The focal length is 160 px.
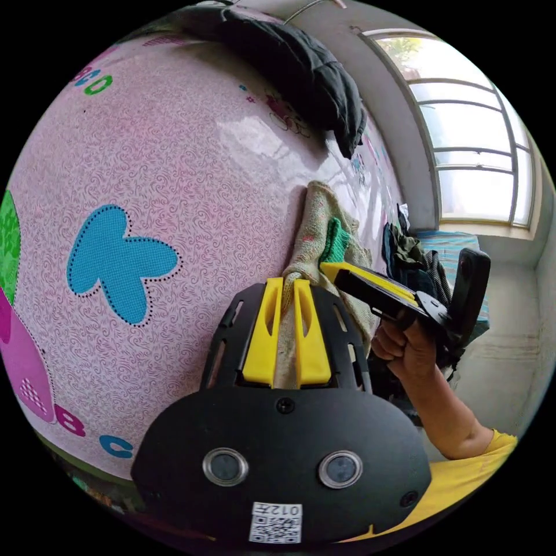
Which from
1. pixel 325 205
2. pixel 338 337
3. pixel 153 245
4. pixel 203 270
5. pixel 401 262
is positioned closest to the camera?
pixel 338 337

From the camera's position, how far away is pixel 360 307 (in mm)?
349

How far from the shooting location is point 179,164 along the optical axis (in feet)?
0.392

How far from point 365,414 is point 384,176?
1.236 meters

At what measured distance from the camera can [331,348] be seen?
7.2 cm

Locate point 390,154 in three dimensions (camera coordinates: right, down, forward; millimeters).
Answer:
(1324, -1523, 1304)

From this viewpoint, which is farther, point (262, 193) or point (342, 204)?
point (342, 204)

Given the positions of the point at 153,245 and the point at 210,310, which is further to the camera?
the point at 210,310

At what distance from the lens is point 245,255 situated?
0.184m

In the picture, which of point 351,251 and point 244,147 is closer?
point 244,147

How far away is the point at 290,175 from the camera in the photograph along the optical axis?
224 mm

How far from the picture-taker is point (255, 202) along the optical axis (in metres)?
0.187

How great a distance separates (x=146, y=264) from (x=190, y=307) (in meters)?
0.058

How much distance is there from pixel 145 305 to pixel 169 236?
6.7 cm

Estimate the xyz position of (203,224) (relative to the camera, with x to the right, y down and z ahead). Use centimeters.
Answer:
(-7.6, -5.8, 14.7)

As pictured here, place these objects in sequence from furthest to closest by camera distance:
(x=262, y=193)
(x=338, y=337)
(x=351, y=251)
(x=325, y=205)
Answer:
(x=351, y=251) > (x=325, y=205) > (x=262, y=193) > (x=338, y=337)

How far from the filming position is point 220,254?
0.535 ft

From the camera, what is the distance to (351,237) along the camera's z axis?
288 mm

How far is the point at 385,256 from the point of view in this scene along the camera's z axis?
2.117 ft

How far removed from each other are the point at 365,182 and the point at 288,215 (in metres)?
0.486

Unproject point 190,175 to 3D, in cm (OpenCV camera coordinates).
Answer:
(-9.1, -10.9, 12.9)

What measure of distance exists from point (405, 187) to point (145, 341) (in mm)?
2611

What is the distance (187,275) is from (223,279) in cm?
3.9
